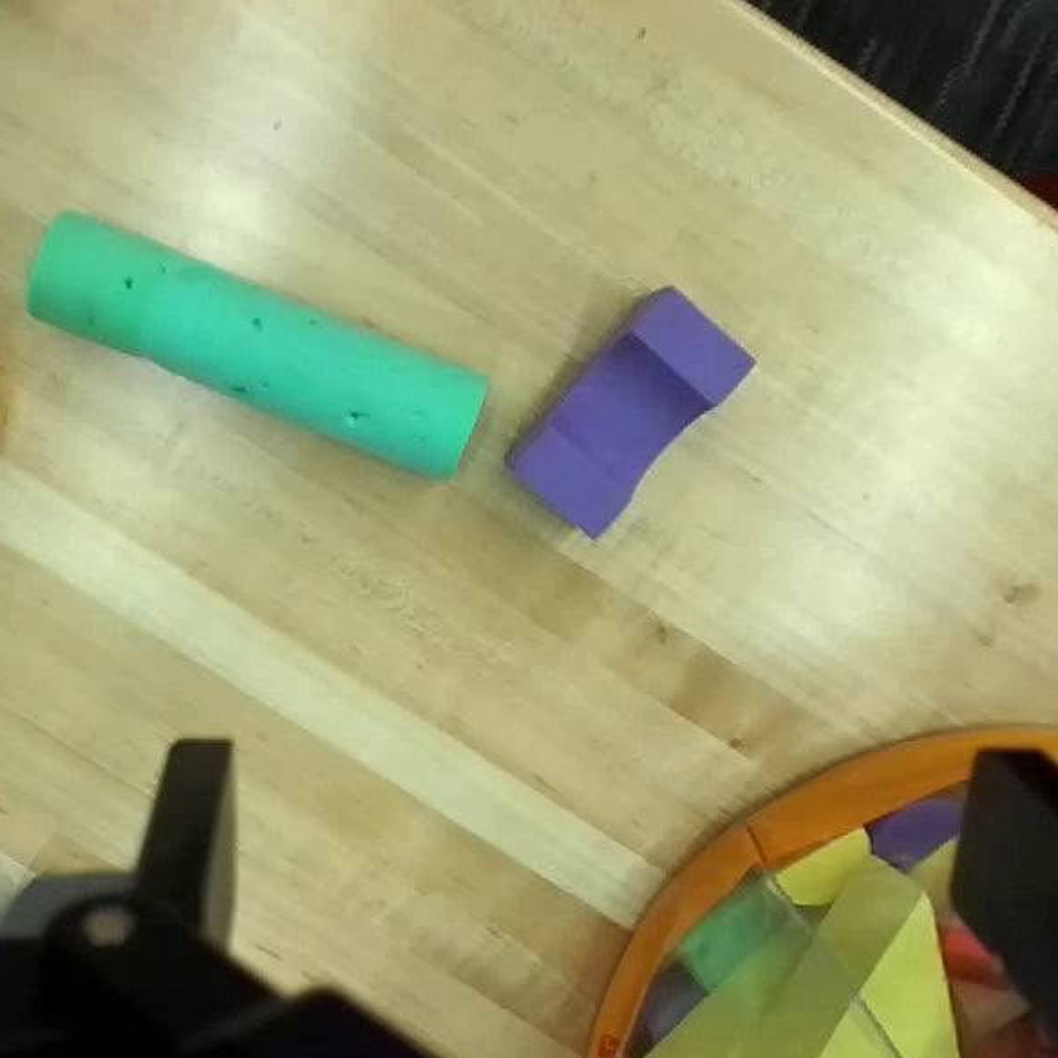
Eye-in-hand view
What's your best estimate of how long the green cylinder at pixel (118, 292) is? approx. 15.6cm
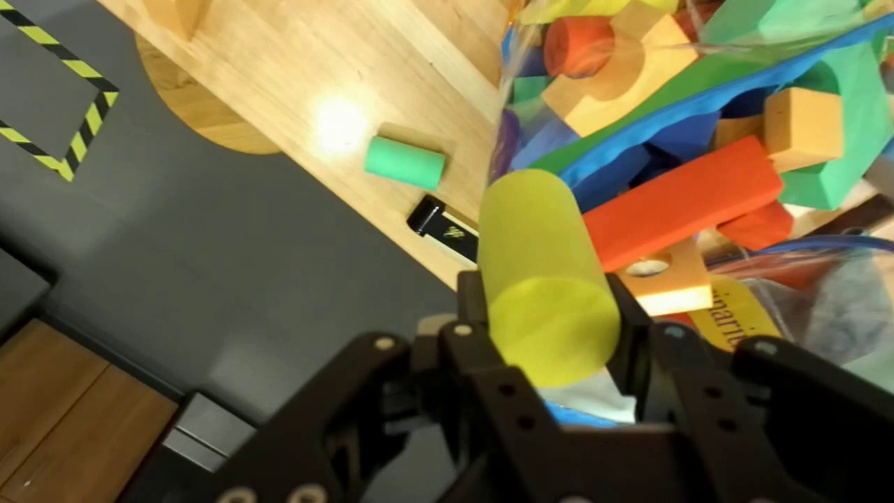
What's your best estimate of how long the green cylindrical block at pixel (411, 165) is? approx. 7.3cm
